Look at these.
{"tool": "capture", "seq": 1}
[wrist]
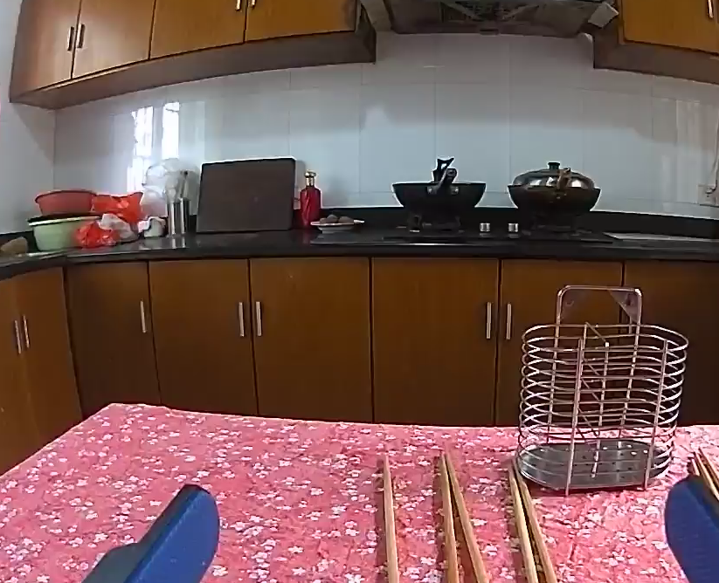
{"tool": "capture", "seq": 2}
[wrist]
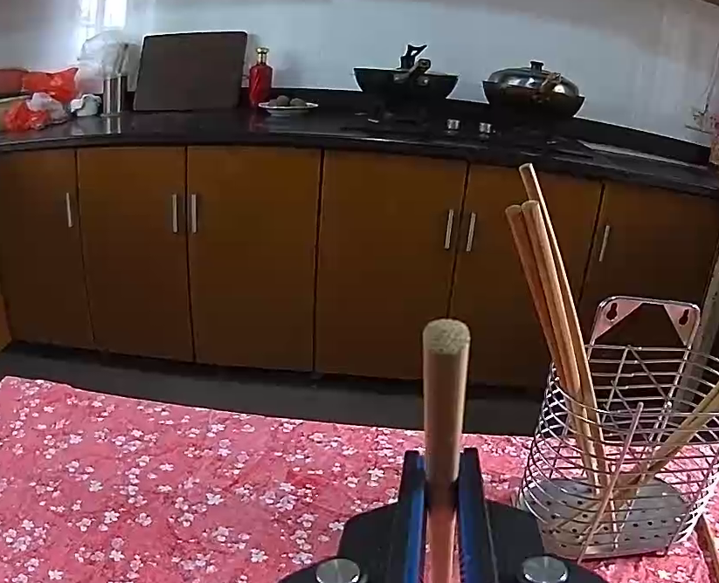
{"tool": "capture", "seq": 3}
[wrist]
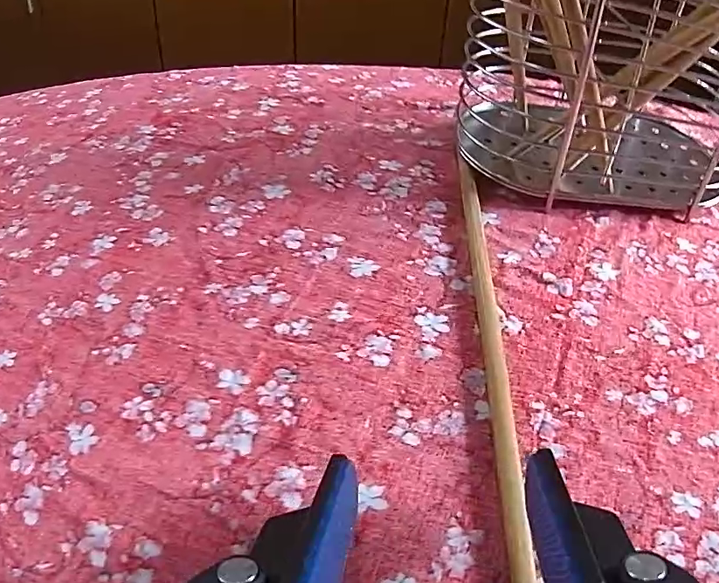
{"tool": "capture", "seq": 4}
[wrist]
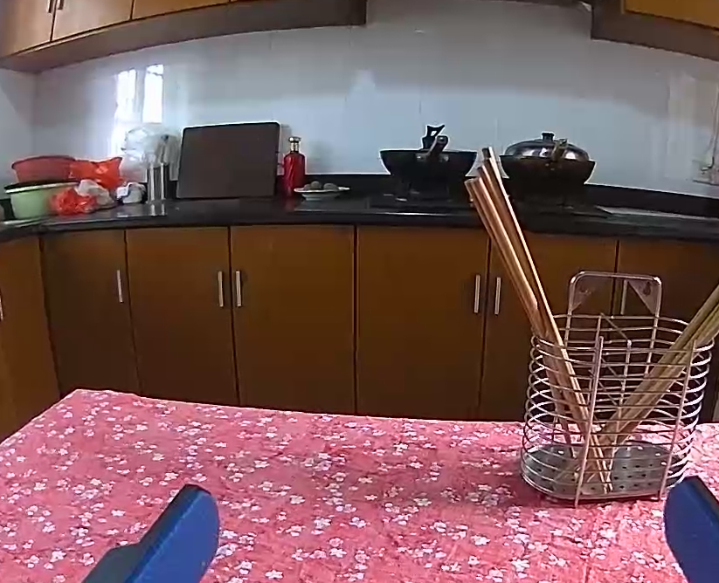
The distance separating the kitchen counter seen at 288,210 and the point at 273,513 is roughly 1.271 m.
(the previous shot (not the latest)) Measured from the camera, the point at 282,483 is 0.138 m away.
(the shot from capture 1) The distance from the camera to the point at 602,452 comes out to 0.427 m.
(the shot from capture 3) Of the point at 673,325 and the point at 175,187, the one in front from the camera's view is the point at 673,325.
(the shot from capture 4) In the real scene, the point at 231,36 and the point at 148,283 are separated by 1.077 m, point to point.
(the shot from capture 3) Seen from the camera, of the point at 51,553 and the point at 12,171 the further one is the point at 12,171.
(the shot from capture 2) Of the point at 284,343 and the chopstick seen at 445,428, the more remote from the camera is the point at 284,343.
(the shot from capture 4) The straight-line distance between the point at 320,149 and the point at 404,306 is 0.822 m.
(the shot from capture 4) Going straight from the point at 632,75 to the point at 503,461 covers 1.920 m.
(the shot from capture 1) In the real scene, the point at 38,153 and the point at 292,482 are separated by 2.478 m, point to point.
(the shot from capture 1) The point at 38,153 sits 2.224 m from the camera.
